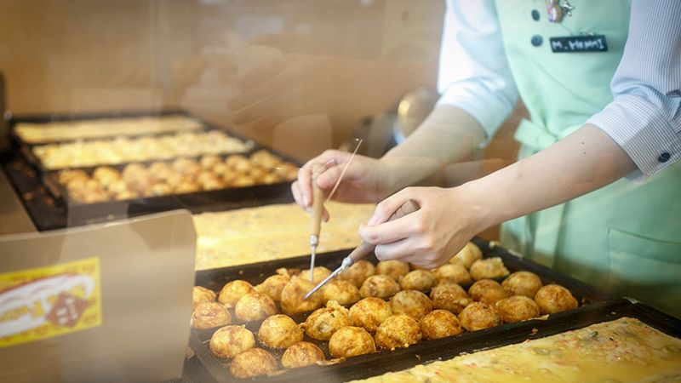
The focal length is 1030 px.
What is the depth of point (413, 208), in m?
0.90
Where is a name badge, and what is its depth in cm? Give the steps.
Position in the image: (579, 43)
Edge pixels: (551, 44), (607, 43)
Span in the image = √((607 - 551)² + (44 - 43)²) = 56 px
Physical span ≈ 5.5 cm
Depth = focal length × physical span / span in the image = 1030 × 5.5 / 56 = 101.2 cm
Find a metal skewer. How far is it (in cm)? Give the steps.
Position in the image: (363, 247)
Edge pixels: (303, 299), (415, 202)
Span in the image = √((415 - 303)² + (299 - 202)²) = 148 px
Physical span ≈ 14.0 cm
Depth = focal length × physical span / span in the image = 1030 × 14.0 / 148 = 97.4 cm
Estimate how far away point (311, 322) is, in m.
1.00
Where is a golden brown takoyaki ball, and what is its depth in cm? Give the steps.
Position in the image: (351, 342)
Edge pixels: (329, 344), (373, 341)
Span in the image = √((373 - 329)² + (344 - 341)²) = 44 px
Physical span ≈ 4.1 cm
Depth = focal length × physical span / span in the image = 1030 × 4.1 / 44 = 96.0 cm
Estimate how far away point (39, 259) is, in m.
0.79
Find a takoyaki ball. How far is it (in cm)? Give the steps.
Position in the image: (397, 332)
Edge pixels: (376, 338), (419, 327)
Span in the image = √((419 - 376)² + (338 - 327)²) = 44 px
Physical span ≈ 4.2 cm
Depth = focal length × physical span / span in the image = 1030 × 4.2 / 44 = 98.3 cm
